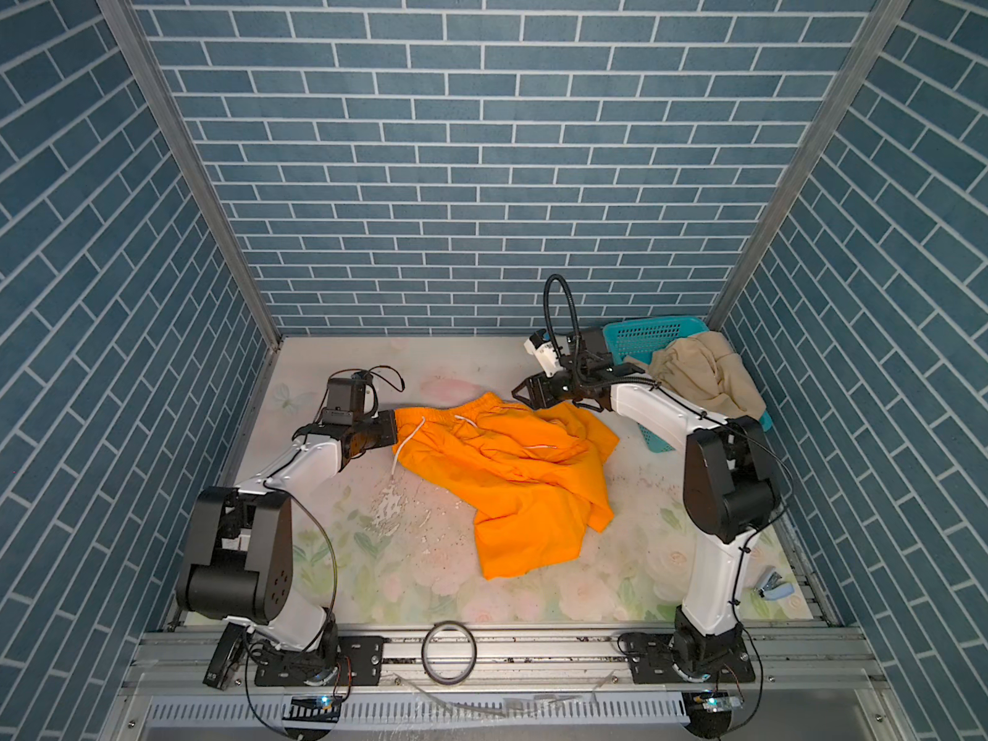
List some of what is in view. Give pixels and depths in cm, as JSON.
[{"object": "aluminium front rail", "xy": [503, 686], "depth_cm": 73.4}, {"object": "coiled black cable", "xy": [465, 674], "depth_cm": 73.3}, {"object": "small blue white clip", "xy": [774, 588], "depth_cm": 80.9}]
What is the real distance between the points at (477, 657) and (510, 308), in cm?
79.4
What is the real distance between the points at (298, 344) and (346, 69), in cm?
68.2
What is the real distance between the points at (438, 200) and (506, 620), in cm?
84.0
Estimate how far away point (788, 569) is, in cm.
86.0
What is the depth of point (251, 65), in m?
0.794
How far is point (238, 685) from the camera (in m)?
0.727
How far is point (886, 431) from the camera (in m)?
0.728
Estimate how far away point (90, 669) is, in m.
0.674
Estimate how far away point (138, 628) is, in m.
0.770
